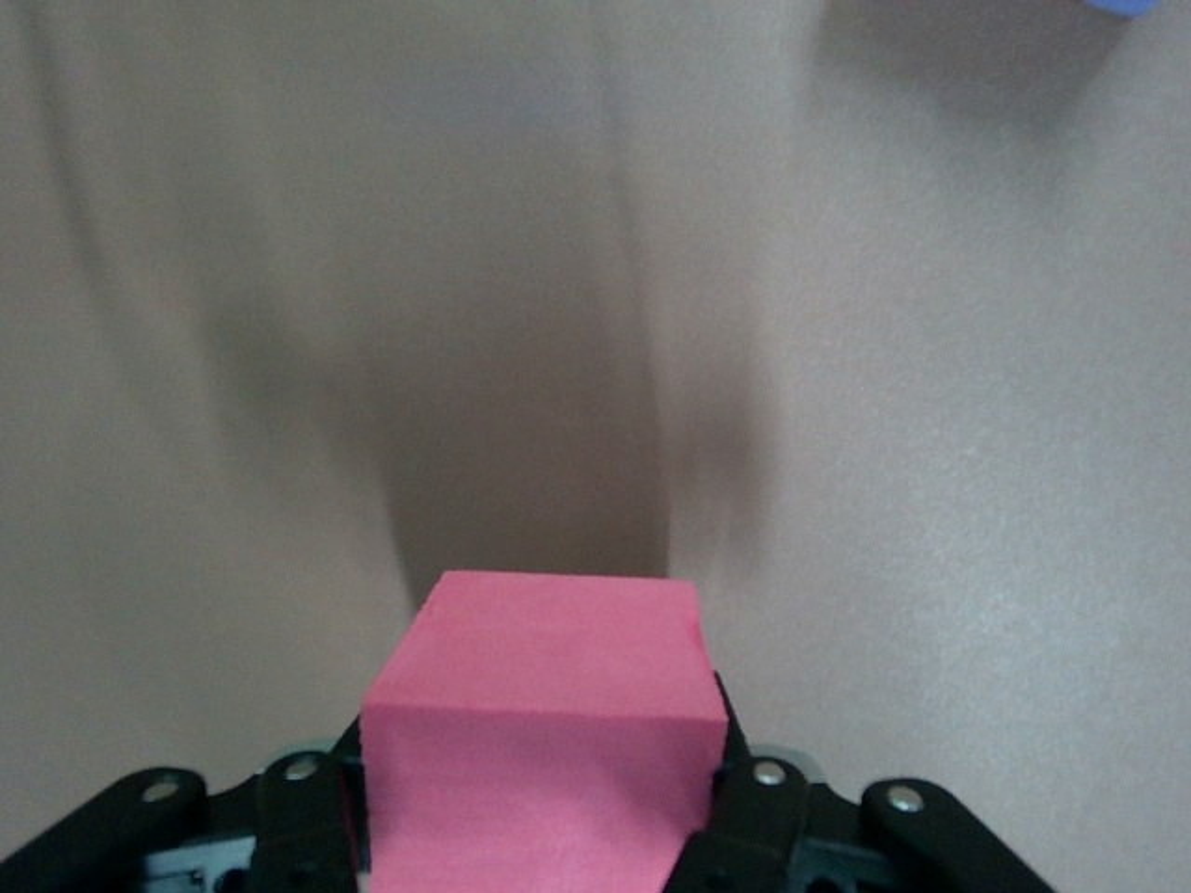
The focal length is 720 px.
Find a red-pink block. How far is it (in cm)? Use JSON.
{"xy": [544, 724], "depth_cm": 11.4}
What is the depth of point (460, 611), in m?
0.148
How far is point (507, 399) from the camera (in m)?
0.190
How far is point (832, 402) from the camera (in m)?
0.173
